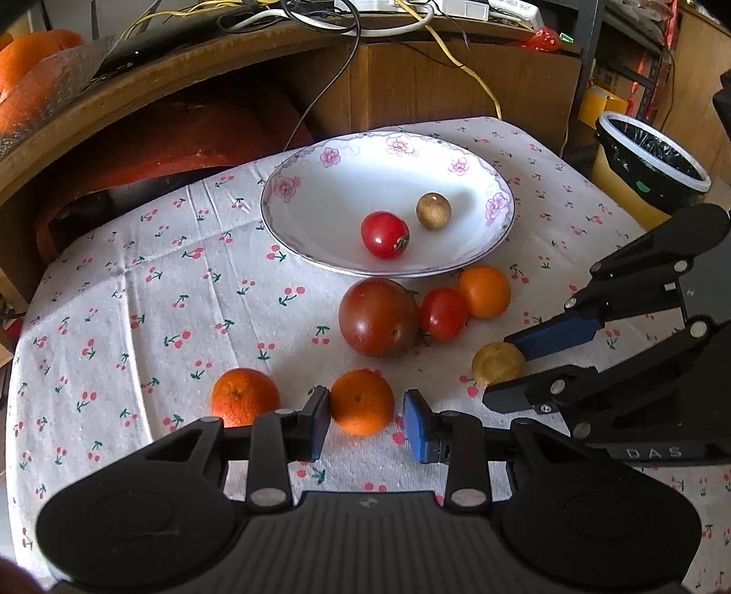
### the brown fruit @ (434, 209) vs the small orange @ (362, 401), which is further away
brown fruit

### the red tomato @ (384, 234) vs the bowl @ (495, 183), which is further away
bowl

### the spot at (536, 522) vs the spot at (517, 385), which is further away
spot at (517, 385)

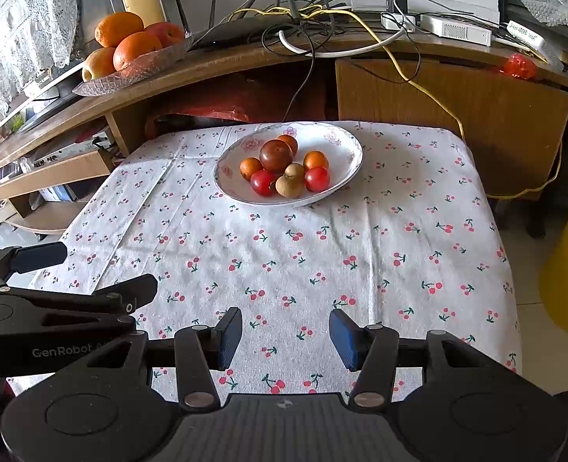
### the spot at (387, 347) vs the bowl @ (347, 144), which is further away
bowl @ (347, 144)

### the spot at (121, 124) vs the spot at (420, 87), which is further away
spot at (121, 124)

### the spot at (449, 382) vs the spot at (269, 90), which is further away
spot at (269, 90)

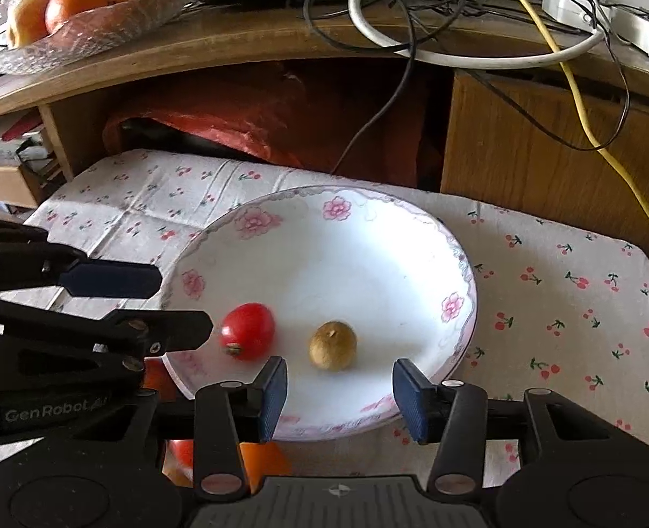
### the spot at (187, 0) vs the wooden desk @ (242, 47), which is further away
spot at (187, 0)

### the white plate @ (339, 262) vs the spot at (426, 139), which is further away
spot at (426, 139)

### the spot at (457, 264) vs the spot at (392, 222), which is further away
spot at (392, 222)

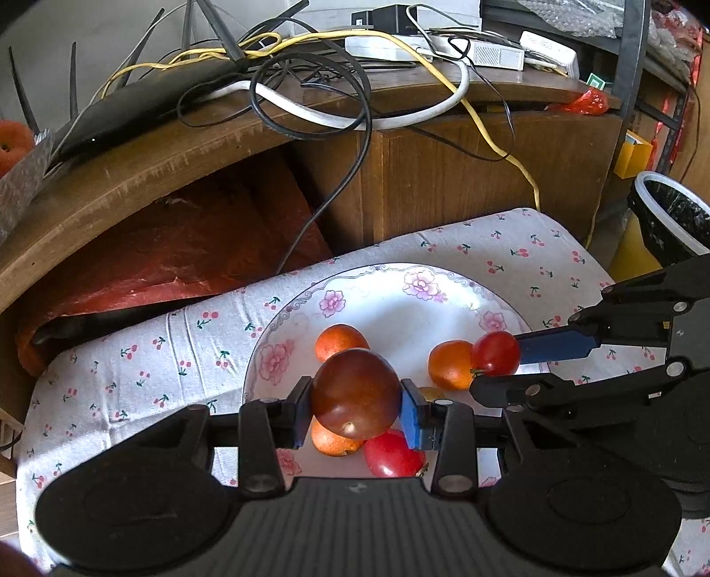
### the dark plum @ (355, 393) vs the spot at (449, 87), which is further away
spot at (449, 87)

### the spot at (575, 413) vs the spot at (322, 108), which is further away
spot at (322, 108)

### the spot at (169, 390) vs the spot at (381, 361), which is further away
spot at (169, 390)

